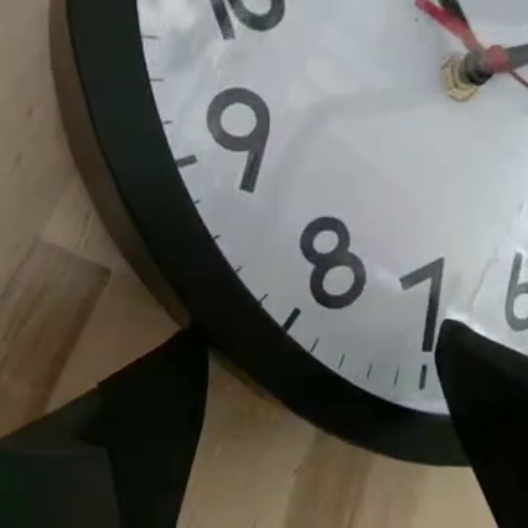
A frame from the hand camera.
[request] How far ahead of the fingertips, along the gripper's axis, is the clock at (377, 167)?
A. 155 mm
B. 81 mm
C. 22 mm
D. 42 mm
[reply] D
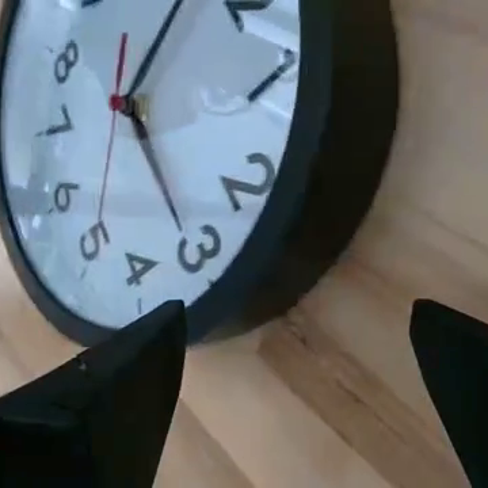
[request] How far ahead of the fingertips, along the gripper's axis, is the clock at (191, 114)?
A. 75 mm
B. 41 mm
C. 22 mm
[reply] A
